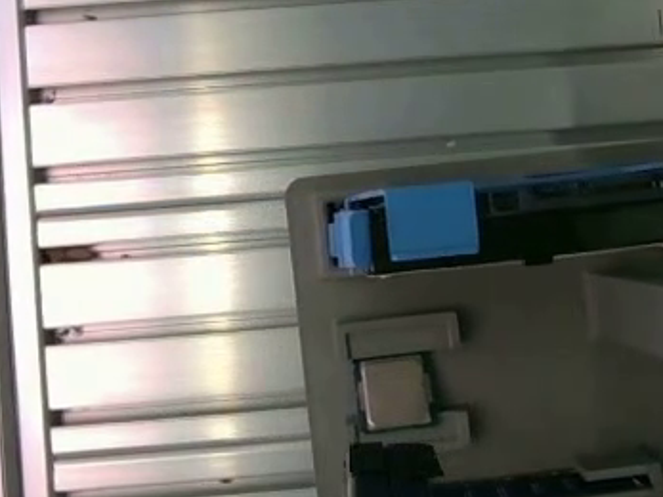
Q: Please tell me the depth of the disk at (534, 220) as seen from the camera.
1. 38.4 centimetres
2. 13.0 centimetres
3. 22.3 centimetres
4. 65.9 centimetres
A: 3
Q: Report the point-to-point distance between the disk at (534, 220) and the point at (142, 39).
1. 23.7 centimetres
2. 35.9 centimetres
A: 1
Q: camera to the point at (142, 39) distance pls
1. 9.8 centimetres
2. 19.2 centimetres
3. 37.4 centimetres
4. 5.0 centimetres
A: 3
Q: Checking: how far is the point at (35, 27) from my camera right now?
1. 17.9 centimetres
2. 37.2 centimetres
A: 2
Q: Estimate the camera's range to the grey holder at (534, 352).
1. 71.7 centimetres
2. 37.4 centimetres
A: 2
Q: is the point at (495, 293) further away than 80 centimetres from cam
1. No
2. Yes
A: 1
